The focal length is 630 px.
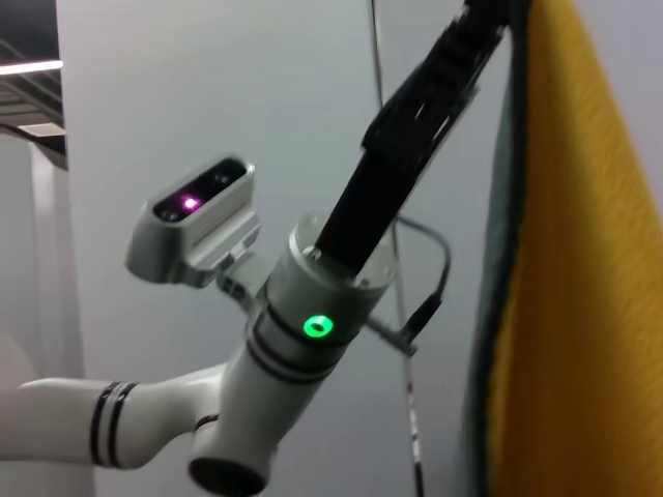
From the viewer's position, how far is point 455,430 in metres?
0.688

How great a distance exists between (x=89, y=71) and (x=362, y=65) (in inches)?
11.95

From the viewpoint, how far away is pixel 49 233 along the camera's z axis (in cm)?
174.9

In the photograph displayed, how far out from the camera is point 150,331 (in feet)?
2.261

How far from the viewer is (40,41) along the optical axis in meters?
2.872

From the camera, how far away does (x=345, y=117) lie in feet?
2.289

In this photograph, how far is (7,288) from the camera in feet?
5.468

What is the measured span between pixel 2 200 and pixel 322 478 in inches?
55.30

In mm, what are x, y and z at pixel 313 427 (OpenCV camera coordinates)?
(-27, 192, 683)

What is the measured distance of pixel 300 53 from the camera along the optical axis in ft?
2.295

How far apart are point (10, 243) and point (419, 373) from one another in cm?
140.2

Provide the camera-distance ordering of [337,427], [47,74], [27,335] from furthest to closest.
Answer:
1. [47,74]
2. [27,335]
3. [337,427]

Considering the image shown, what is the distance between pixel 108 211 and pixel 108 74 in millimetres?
154

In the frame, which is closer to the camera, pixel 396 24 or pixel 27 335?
pixel 396 24

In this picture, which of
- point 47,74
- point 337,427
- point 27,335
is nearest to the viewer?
point 337,427

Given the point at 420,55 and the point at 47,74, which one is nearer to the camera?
the point at 420,55

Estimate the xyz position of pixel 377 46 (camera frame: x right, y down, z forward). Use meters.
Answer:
(0.043, -0.226, 0.696)

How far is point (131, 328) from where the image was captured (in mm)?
693

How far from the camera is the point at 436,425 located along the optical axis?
0.687 metres

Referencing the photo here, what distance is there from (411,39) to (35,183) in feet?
4.543

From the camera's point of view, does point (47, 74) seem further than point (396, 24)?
Yes

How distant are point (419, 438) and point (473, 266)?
7.79 inches

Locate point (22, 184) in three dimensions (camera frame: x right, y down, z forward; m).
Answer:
(-0.864, -0.179, 1.732)
